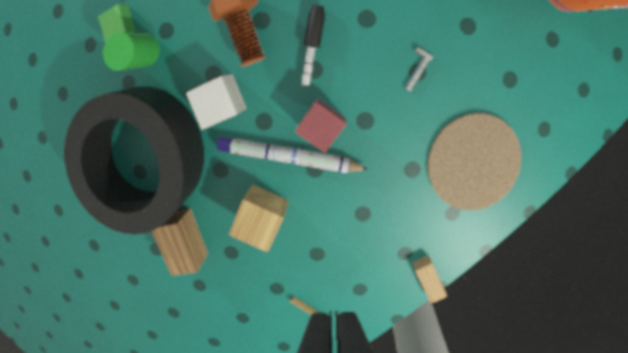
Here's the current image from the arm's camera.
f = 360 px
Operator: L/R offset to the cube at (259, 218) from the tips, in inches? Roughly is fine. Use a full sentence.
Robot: Measured sideways from the fingers, the position of the cube at (259, 218) is 2 in to the left.
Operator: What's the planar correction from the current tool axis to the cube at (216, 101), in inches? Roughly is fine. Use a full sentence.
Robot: To point right at the cube at (216, 101), I need to shift 3 in to the left and 2 in up.
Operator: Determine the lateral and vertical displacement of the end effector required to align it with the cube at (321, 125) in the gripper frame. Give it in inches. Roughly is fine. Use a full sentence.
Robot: To aim the arm at the cube at (321, 125), jog it 0 in to the left and 1 in up.
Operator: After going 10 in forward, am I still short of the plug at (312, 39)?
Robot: no
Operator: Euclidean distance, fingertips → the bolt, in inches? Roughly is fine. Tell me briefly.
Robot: The bolt sits 8 in from the gripper's fingertips.
